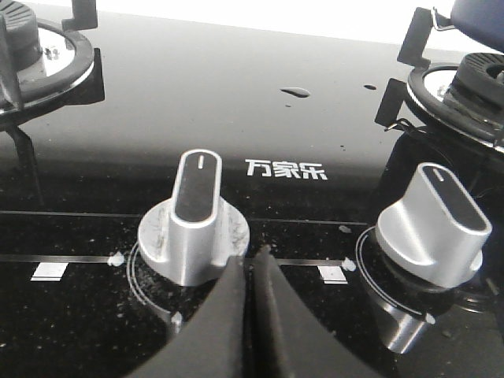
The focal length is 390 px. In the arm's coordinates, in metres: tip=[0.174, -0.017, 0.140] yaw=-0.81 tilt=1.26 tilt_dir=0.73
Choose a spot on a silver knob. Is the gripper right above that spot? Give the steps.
Silver knob: pixel (195, 220)
Where the gripper would land: (237, 342)
Offset right in the picture ~ -0.020 m
Offset up in the picture ~ 0.017 m
Picture right, in the arm's axes = (cos(yaw), sin(yaw)) = (cos(-0.81), sin(-0.81)) = (0.689, -0.724)
Picture up, in the arm's axes = (-sin(yaw), cos(yaw)) = (0.724, 0.689)
Move = offset right * picture right + offset up * picture up = -0.020 * (0.689, -0.724) + 0.017 * (0.724, 0.689) = (-0.001, 0.026) m
Goal = tip + move = (0.174, -0.017) + (-0.001, 0.026) = (0.173, 0.009) m
Distance to move = sqrt((-0.001)**2 + 0.026**2) = 0.026 m
Lined up (within 0.02 m)? 0.026 >= 0.02, so no
